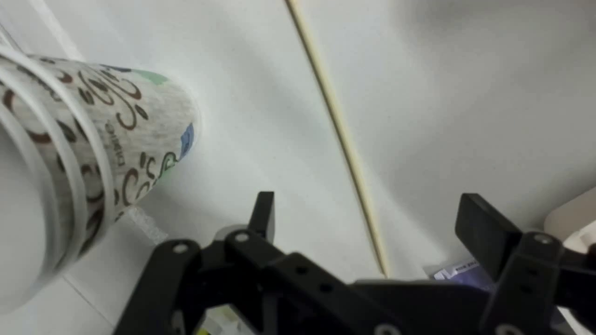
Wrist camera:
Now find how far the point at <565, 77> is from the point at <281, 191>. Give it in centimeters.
18.1
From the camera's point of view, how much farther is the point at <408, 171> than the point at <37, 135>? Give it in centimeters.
12.2
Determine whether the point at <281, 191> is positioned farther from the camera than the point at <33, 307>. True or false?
false
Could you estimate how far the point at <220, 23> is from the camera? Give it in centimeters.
20.8
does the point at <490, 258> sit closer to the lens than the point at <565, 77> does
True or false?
true
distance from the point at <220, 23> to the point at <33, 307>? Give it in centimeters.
29.3
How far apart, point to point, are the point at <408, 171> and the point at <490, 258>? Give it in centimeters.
9.3
